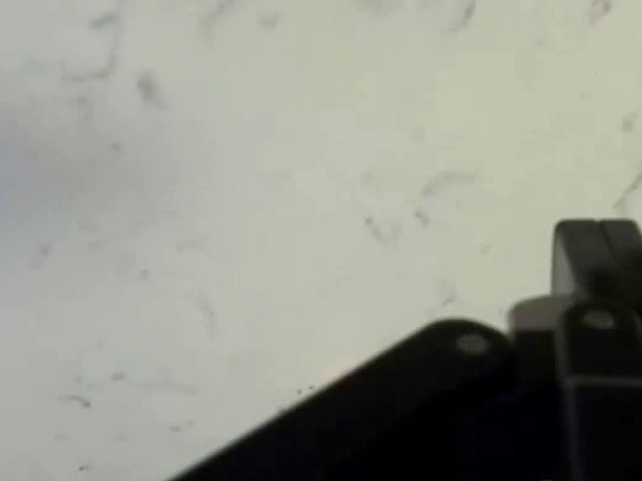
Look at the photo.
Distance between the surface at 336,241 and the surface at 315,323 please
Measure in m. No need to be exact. ~0.03 m
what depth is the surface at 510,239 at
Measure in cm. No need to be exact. ~31 cm
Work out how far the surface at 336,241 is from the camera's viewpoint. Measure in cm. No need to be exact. ~31 cm
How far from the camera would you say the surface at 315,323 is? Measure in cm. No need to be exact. ~33 cm
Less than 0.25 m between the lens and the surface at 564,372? yes
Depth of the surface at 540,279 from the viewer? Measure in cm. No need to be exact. ~32 cm
